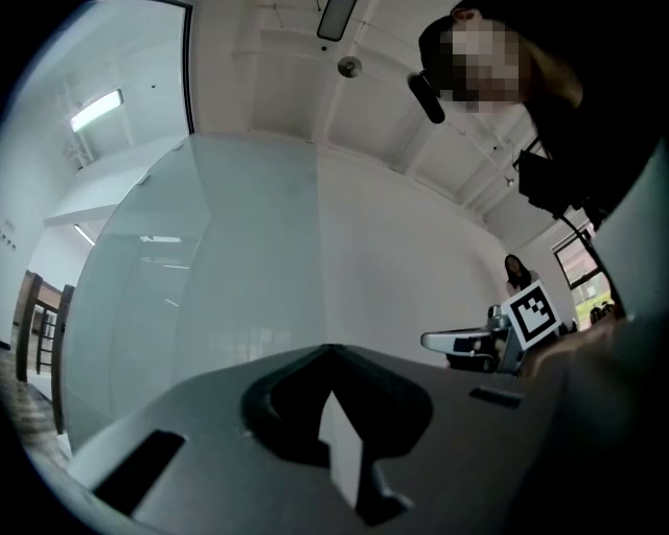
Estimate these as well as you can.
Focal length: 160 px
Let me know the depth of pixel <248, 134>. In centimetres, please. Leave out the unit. 78.4
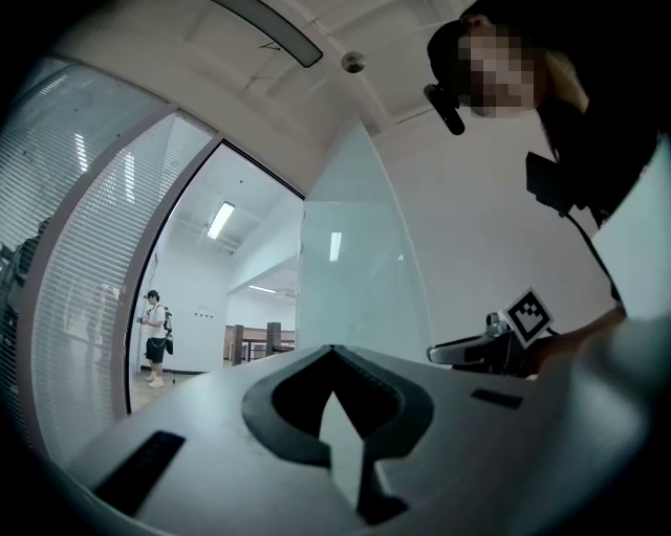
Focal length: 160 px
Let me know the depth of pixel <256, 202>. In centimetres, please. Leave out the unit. 299.2
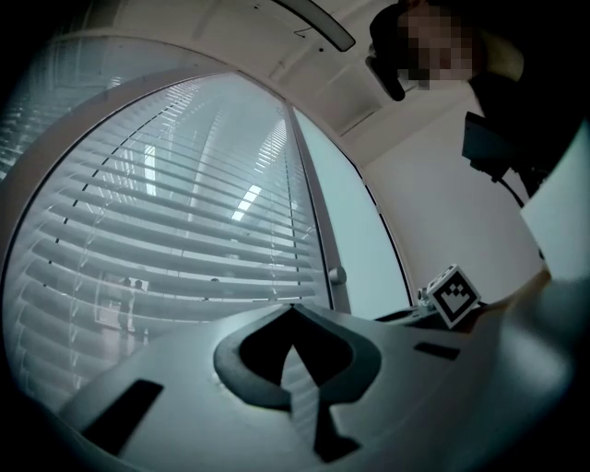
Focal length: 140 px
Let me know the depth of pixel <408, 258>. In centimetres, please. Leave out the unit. 93.5
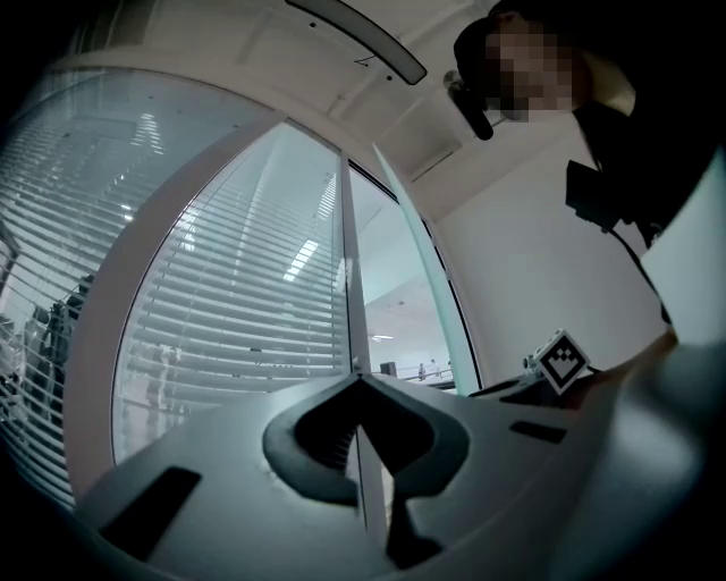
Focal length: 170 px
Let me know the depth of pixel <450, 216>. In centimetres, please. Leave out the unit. 125.4
